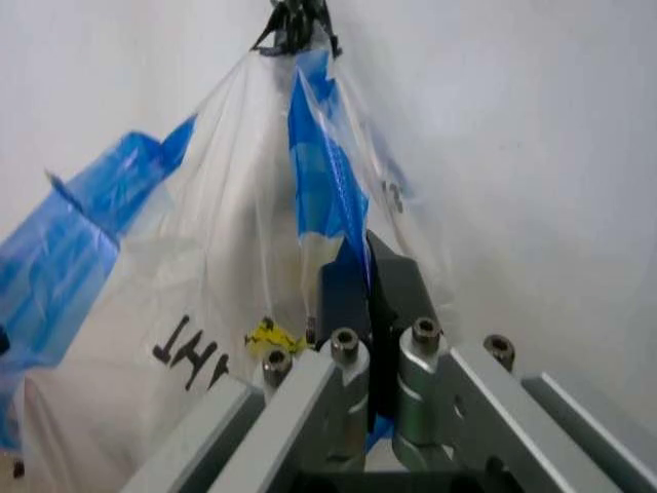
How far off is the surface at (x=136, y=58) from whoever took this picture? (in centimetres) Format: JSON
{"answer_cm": 50.5}
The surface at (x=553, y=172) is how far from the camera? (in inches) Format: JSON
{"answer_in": 15.1}
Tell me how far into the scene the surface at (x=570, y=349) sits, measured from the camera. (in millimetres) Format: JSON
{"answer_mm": 430}
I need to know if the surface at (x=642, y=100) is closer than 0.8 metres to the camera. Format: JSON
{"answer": true}
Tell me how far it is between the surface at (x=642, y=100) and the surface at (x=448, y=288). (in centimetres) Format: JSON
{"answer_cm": 24.5}
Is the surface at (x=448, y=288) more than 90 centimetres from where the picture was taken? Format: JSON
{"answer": false}
